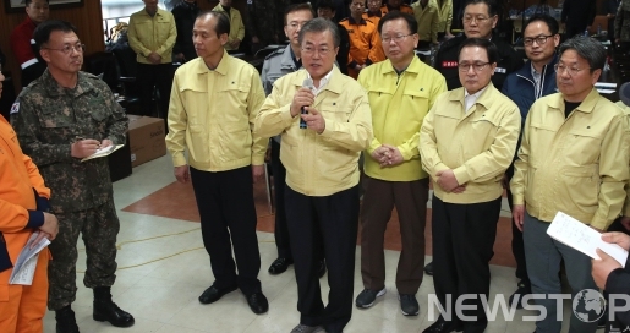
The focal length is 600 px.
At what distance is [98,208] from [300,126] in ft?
3.84

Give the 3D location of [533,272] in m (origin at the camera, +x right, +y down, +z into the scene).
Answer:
(1.01, 0.49, 2.73)

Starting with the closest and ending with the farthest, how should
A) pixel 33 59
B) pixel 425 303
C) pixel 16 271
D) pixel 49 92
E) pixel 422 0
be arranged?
pixel 16 271 → pixel 49 92 → pixel 425 303 → pixel 33 59 → pixel 422 0

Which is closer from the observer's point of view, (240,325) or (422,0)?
(240,325)

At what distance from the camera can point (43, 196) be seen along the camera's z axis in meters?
2.54

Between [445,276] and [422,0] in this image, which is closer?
[445,276]

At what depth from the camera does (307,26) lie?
8.47 feet

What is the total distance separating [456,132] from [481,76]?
273 millimetres

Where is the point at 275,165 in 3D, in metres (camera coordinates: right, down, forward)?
(-0.24, 0.00, 3.61)

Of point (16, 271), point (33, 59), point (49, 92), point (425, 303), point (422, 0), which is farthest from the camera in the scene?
point (422, 0)

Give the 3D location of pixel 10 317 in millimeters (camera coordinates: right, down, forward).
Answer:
(-1180, 585, 2356)

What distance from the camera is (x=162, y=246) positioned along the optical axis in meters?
4.15

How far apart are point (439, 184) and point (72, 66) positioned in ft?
5.77

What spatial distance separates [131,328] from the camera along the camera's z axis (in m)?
3.16

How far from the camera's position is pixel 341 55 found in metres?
4.85

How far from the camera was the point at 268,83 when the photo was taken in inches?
142

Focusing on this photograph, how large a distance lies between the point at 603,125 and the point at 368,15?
4500mm

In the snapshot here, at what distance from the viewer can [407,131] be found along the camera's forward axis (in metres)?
2.98

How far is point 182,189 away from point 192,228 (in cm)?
89

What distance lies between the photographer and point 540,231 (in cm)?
265

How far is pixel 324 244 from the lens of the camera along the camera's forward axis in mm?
2807

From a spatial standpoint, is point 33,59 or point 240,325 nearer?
point 240,325

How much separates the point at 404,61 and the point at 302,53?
0.64m
